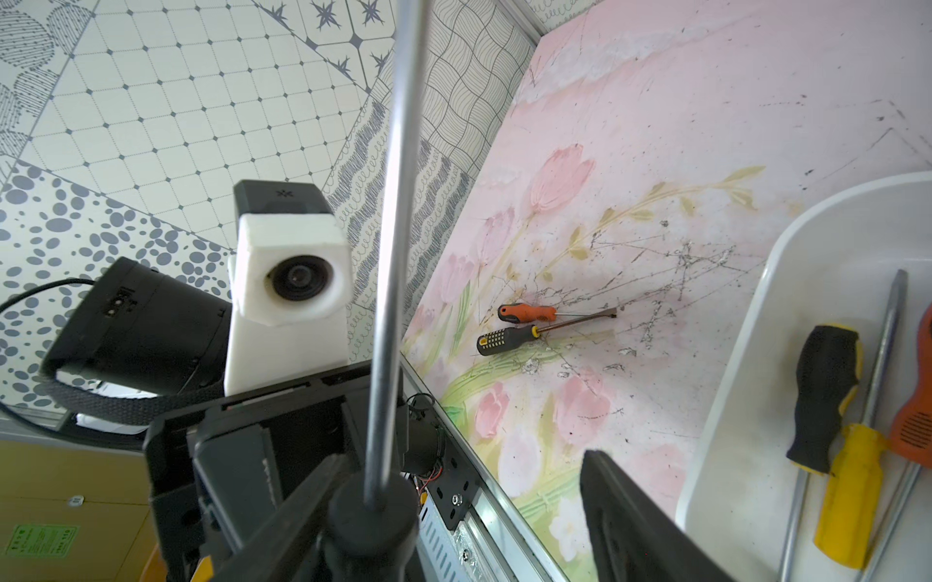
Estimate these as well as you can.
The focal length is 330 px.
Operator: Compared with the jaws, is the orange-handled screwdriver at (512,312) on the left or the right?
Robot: right
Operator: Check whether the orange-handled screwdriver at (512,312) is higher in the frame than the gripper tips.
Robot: yes
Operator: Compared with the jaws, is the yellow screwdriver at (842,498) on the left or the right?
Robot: right
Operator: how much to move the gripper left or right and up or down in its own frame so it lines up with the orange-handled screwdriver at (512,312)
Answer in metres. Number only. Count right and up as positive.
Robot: [0.065, -0.134]
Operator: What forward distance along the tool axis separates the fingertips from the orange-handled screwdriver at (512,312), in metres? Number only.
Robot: 0.307
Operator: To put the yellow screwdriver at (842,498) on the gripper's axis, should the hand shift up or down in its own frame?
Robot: down
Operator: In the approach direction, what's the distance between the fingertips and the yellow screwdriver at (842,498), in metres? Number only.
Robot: 0.049
